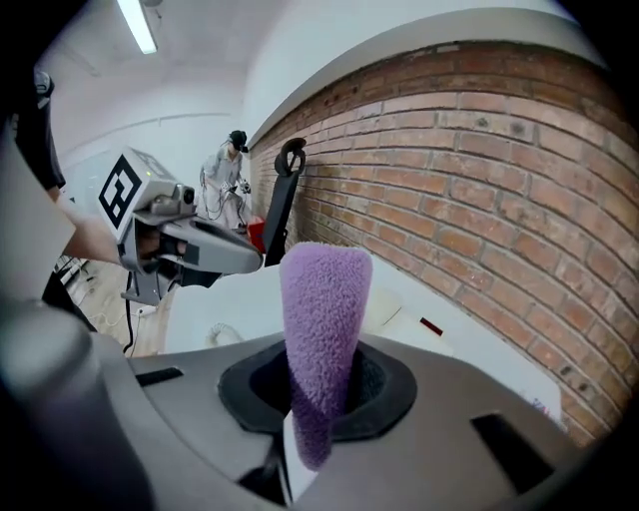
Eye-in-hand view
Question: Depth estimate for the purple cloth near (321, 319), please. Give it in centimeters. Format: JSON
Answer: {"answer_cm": 6.0}

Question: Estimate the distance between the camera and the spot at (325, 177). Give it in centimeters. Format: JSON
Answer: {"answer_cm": 67.9}

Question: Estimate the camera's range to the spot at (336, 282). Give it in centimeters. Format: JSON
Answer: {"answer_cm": 6.3}

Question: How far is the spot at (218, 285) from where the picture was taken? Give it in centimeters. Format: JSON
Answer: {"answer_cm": 32.0}

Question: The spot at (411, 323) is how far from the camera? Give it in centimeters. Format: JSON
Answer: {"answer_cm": 19.3}

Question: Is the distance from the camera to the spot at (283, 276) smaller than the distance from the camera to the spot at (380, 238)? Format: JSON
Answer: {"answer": true}

